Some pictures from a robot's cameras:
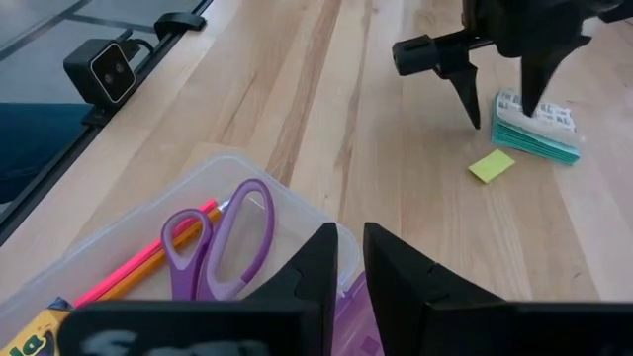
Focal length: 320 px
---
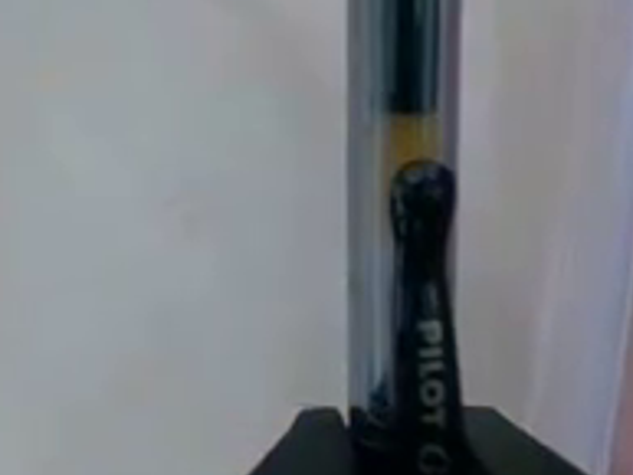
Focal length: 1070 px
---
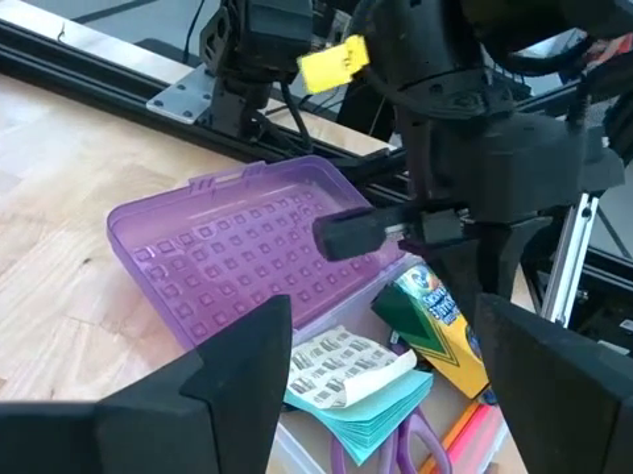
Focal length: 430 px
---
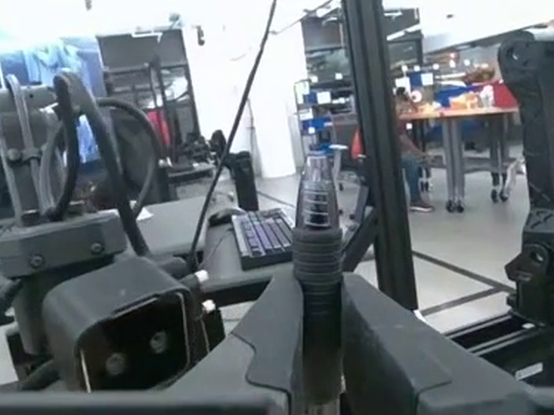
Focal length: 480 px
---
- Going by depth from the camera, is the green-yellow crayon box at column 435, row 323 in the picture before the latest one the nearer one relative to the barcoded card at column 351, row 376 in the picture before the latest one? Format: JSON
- {"estimate": false}
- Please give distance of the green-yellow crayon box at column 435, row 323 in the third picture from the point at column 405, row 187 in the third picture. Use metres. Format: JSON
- {"estimate_m": 0.219}
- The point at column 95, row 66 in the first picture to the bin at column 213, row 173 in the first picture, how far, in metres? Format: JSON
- {"estimate_m": 0.142}
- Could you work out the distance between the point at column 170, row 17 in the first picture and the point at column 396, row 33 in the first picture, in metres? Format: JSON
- {"estimate_m": 0.296}
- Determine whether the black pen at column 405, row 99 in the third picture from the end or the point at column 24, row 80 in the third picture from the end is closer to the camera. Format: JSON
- {"estimate": "black pen at column 405, row 99 in the third picture from the end"}
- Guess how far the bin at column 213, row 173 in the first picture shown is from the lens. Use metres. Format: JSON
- {"estimate_m": 0.270}
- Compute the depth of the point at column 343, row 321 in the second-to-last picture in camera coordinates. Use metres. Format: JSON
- {"estimate_m": 0.309}
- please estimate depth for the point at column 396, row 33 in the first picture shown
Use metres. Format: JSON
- {"estimate_m": 0.430}
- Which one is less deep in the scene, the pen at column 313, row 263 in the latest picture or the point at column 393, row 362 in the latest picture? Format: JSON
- {"estimate": "point at column 393, row 362 in the latest picture"}
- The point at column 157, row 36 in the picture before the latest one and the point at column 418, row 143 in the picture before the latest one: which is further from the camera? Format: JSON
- {"estimate": "point at column 157, row 36 in the picture before the latest one"}
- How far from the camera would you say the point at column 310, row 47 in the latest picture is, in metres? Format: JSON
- {"estimate_m": 5.508}
